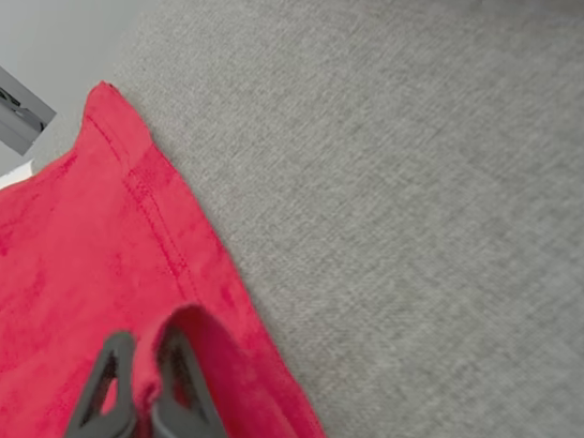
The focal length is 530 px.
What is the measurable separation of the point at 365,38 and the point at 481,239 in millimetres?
72

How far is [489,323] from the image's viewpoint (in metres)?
0.105

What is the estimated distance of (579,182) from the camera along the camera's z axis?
11.1 centimetres

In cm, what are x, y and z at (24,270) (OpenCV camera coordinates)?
(-9.9, 1.9, 18.2)

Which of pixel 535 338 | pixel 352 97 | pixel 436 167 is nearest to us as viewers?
pixel 535 338

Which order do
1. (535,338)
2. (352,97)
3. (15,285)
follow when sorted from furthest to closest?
1. (15,285)
2. (352,97)
3. (535,338)

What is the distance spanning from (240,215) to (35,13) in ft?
1.569

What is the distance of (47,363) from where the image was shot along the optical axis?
146mm

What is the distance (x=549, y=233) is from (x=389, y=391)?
3.9 centimetres

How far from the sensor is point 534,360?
0.099 metres

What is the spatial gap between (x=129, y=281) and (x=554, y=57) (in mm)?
112

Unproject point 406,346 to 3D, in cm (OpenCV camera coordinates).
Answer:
(2.1, 2.4, 10.9)

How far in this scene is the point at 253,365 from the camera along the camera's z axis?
4.14 inches

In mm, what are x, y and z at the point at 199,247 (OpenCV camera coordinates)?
(-25, 8, 144)

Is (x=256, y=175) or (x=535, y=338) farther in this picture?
(x=256, y=175)

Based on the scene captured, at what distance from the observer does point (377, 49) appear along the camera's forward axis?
0.506 feet

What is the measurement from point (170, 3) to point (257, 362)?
0.209m

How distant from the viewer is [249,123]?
16.7cm

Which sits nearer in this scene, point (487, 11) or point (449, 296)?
point (449, 296)

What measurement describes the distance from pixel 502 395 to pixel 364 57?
3.69 inches

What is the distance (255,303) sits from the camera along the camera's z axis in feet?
0.424

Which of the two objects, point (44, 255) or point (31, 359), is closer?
point (31, 359)

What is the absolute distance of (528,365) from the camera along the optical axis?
0.325ft
